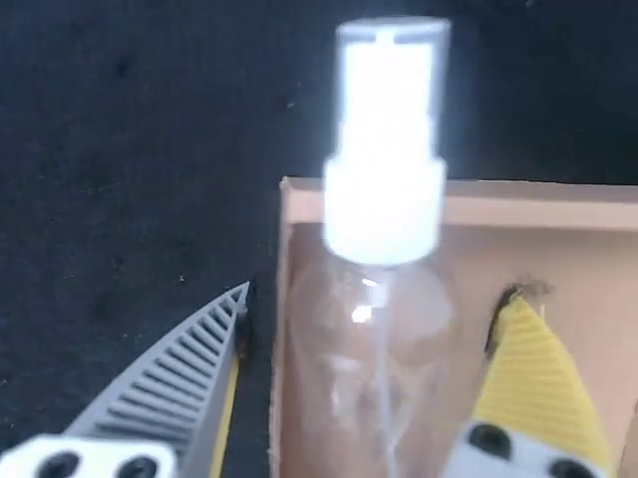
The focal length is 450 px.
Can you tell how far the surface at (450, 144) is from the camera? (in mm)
I'd say 153 millimetres.
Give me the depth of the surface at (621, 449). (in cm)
Its depth is about 18 centimetres.
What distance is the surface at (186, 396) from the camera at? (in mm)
Maybe 91 millimetres.
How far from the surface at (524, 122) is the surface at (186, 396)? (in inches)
Approximately 5 inches.
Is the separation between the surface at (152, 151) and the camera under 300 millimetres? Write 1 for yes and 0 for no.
1
